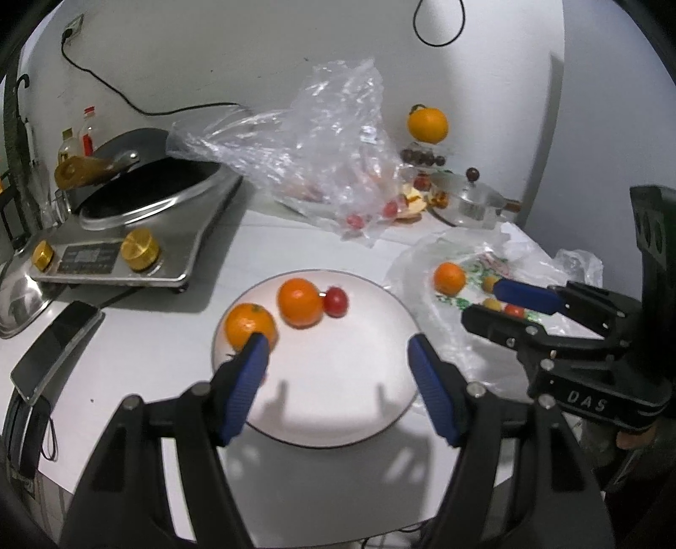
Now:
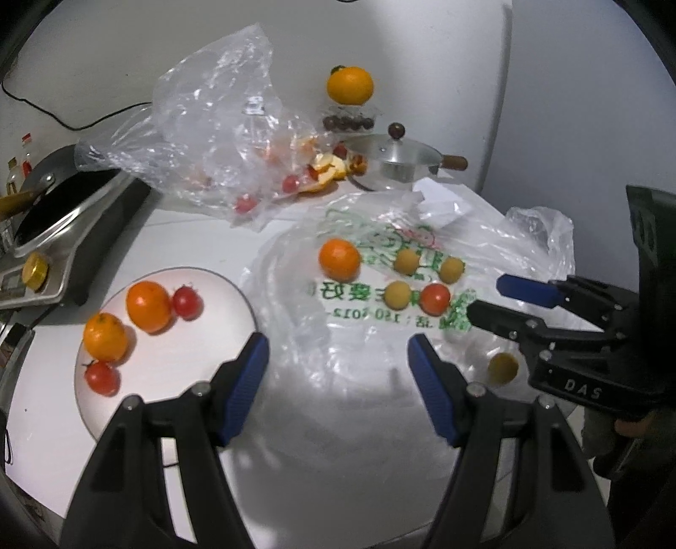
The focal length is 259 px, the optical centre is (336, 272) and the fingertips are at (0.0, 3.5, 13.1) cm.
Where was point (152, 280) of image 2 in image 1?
[302, 277]
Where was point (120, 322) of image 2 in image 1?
[270, 314]
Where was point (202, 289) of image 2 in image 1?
[351, 291]
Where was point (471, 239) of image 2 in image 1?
[532, 271]
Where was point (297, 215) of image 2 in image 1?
[399, 237]
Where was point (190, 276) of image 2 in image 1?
[337, 278]
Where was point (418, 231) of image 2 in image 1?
[499, 262]
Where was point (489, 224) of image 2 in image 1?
[546, 261]
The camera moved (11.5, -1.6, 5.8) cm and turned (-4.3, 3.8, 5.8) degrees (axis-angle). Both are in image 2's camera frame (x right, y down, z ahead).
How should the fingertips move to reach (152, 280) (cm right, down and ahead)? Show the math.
Match in image 1: (302, 277)
Lens distortion: too large to triangulate
Estimated depth ≈ 20.3 cm
Right of the camera ≈ -17.6 cm
Down from the camera ≈ 0.7 cm
Offset = (right, down, depth) − fingertips = (-17.6, 0.7, 20.3) − (0.0, 3.5, 13.1) = (-17.6, -2.8, 7.2) cm
Is that point where the fingertips would close? no
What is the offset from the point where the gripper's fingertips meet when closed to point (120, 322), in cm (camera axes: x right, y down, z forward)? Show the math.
Match in image 1: (270, 314)
Lens distortion: too large to triangulate
Estimated depth ≈ 16.2 cm
Right of the camera ≈ -18.5 cm
Down from the camera ≈ 4.3 cm
Offset = (right, down, depth) − fingertips = (-18.5, 4.3, 16.2) − (0.0, 3.5, 13.1) = (-18.5, 0.8, 3.1) cm
Is that point where the fingertips would close? no
